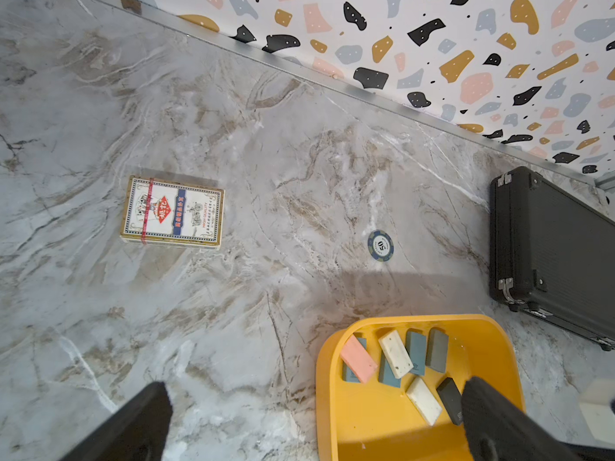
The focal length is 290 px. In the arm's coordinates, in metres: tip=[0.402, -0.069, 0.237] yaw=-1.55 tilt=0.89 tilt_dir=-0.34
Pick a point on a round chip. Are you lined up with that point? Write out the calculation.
Round chip: at (380, 244)
Spot straight below the gripper: (226, 358)
Gap right in the image ≈ 0.188 m
Gap up in the image ≈ 0.126 m
Image right, in the arm's axes = (cos(yaw), sin(yaw)) = (cos(-1.55), sin(-1.55)) = (0.021, -1.000)
Image up, in the arm's axes = (-sin(yaw), cos(yaw)) = (1.000, 0.021)
Move = gap right × image right + gap up × image up = 0.188 × (0.021, -1.000) + 0.126 × (1.000, 0.021) = (0.130, -0.185) m
Target = tip + move = (0.402, -0.069) + (0.130, -0.185) = (0.532, -0.254) m
Length of the move = √(0.130² + (-0.185)²) = 0.226 m
Lined up (within 0.02 m)? 0.226 ≥ 0.02, so no
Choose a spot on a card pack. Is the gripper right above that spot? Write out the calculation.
Card pack: at (172, 211)
Spot straight below the gripper: (226, 358)
Gap right in the image ≈ -0.065 m
Gap up in the image ≈ 0.127 m
Image right, in the arm's axes = (cos(yaw), sin(yaw)) = (cos(-1.55), sin(-1.55)) = (0.021, -1.000)
Image up, in the arm's axes = (-sin(yaw), cos(yaw)) = (1.000, 0.021)
Move = gap right × image right + gap up × image up = -0.065 × (0.021, -1.000) + 0.127 × (1.000, 0.021) = (0.126, 0.068) m
Target = tip + move = (0.402, -0.069) + (0.126, 0.068) = (0.528, -0.001) m
Length of the move = √(0.126² + 0.068²) = 0.143 m
Lined up (within 0.02 m)? 0.143 ≥ 0.02, so no
